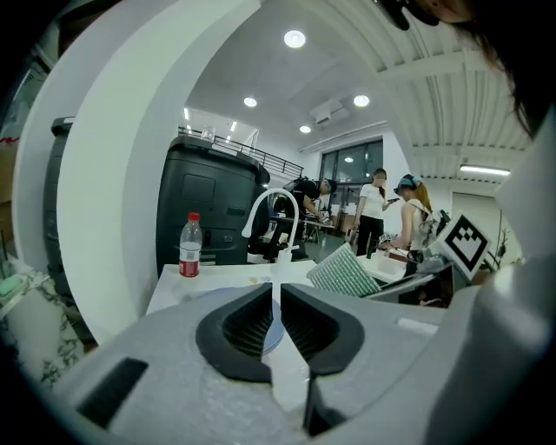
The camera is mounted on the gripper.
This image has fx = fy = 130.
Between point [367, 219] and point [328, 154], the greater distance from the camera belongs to point [328, 154].
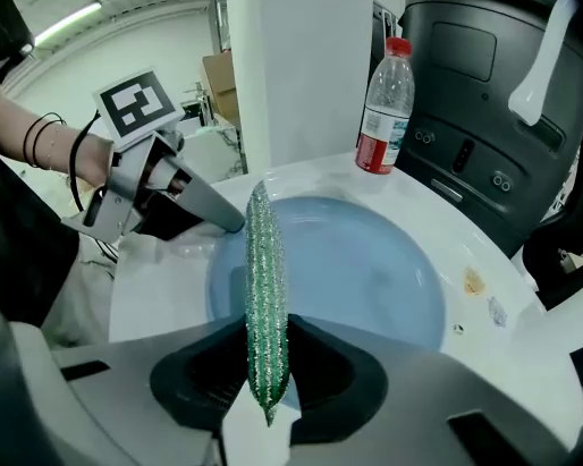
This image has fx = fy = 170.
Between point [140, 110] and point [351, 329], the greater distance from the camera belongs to point [351, 329].
